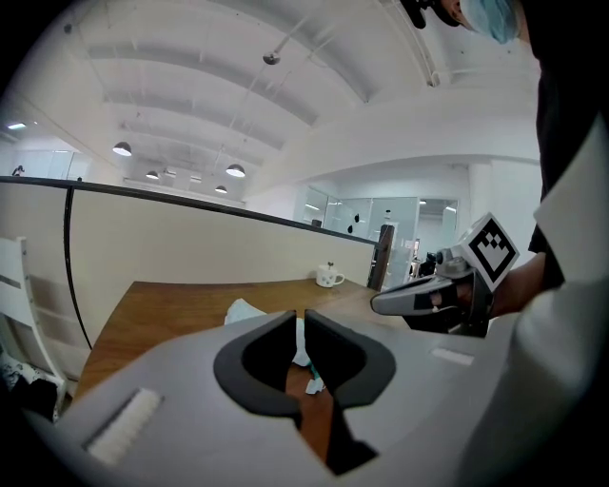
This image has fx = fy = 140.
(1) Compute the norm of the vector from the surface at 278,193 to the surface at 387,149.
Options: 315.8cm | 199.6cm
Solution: 315.8cm
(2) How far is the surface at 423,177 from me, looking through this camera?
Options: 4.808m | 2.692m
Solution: 2.692m
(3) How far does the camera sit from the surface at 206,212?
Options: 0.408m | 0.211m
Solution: 0.408m
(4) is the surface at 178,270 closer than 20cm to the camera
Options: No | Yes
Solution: No
